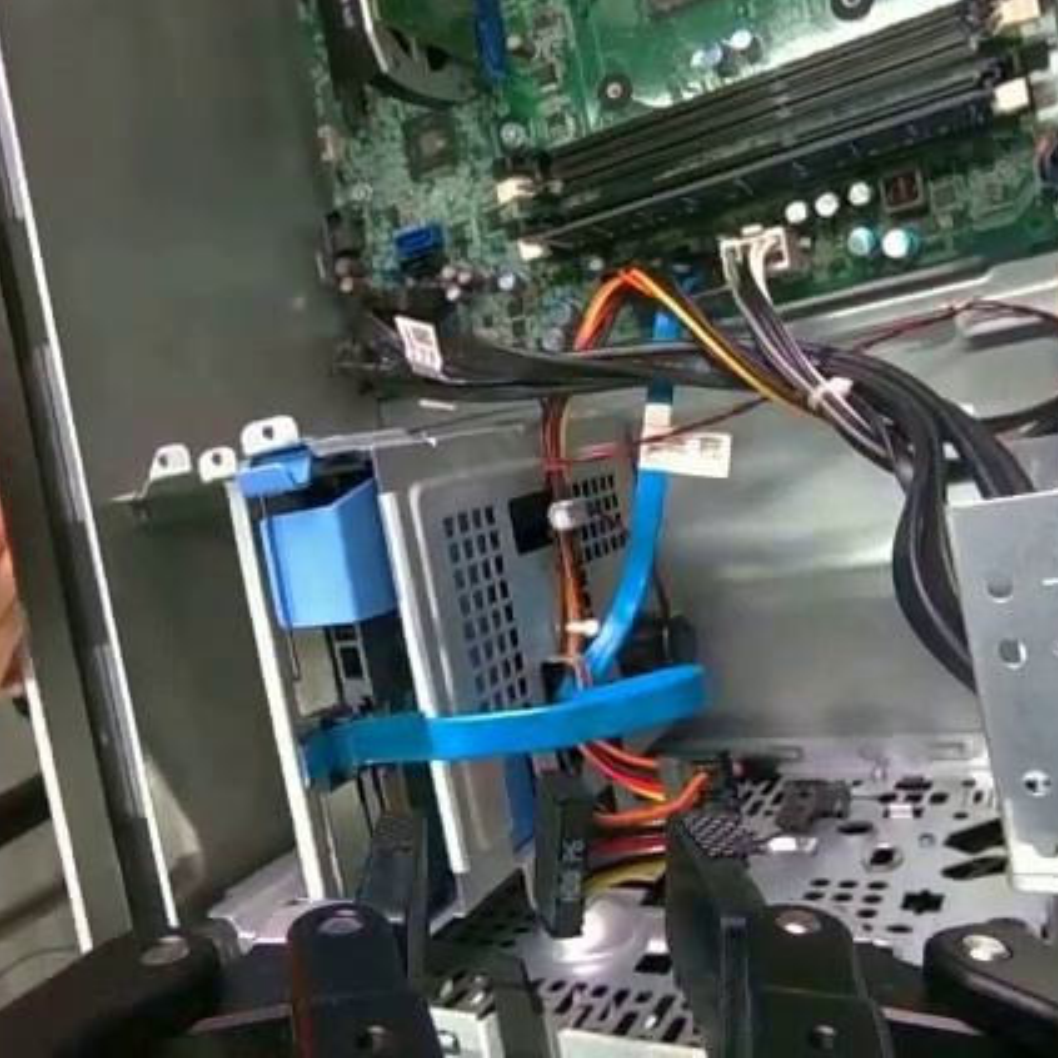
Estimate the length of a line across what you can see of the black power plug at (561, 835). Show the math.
Actual span ≈ 2.7 cm
Edge pixels: (554, 936), (566, 774)
Apparent span = √((566 − 554)² + (936 − 774)²) = 162 px
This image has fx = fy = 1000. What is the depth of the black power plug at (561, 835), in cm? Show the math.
Distance from the camera = focal length × actual span ÷ apparent span = 1000 × 2.7 ÷ 162 = 16.7 cm
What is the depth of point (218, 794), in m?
0.279
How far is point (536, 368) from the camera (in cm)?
27.3
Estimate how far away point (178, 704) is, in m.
0.269
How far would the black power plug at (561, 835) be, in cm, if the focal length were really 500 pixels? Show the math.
Distance from the camera = focal length × actual span ÷ apparent span = 500 × 2.7 ÷ 162 = 8.3 cm
